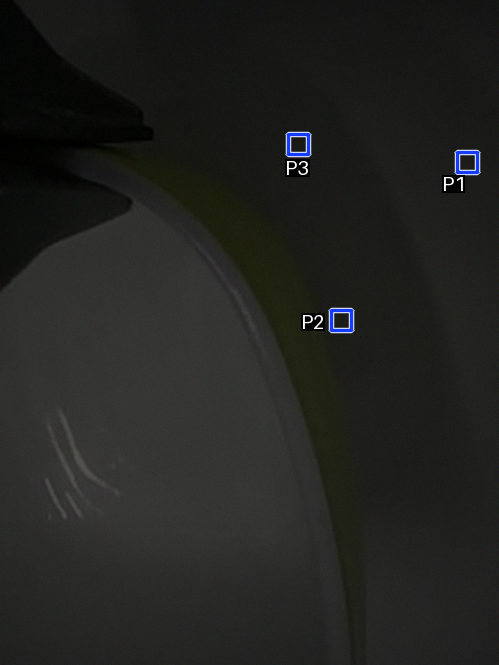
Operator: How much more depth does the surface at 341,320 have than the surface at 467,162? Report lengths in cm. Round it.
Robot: 3 cm
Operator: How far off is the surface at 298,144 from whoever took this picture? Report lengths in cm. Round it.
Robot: 16 cm
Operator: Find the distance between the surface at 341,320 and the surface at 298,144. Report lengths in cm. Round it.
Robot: 3 cm
